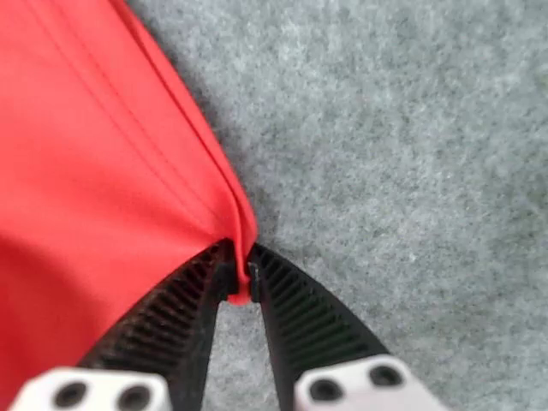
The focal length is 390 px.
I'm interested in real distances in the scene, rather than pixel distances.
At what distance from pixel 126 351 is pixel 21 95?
0.070 meters

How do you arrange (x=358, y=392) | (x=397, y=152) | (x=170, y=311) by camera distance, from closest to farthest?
(x=358, y=392) → (x=170, y=311) → (x=397, y=152)

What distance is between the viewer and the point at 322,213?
0.117m

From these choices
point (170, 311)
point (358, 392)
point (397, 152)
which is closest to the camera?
point (358, 392)

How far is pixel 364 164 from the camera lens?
0.112 metres

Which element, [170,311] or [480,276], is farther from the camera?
[480,276]

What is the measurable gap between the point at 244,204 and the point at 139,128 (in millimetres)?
35

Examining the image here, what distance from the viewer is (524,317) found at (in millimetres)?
131

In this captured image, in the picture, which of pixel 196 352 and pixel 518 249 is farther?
pixel 518 249

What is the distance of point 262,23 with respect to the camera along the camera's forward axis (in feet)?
0.324

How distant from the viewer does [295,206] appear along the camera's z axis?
0.115m

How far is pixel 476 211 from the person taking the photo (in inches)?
4.66

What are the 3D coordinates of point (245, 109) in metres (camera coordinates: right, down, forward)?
(-0.007, -0.025, 0.106)

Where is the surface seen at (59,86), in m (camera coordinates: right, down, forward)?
(-0.054, -0.029, 0.100)

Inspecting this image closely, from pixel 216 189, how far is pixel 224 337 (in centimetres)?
5.2

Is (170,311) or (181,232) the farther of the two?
(181,232)

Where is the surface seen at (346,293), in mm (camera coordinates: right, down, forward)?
(25, 30, 125)

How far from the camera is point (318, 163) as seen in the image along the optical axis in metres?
0.112

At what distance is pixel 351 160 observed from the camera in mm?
112

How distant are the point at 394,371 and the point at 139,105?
0.284ft

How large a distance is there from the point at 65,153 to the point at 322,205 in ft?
0.240

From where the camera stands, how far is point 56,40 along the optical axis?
97mm
